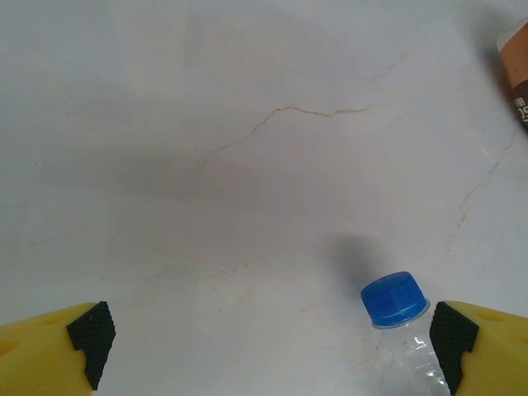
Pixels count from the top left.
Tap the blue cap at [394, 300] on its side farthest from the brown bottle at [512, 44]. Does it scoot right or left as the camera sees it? right
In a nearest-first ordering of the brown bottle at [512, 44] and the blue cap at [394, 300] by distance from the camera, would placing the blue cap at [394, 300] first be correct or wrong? correct
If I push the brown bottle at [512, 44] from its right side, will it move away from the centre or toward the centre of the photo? toward the centre
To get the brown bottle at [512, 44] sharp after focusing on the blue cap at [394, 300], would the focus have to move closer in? no
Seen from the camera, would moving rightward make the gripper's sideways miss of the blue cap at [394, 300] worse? no
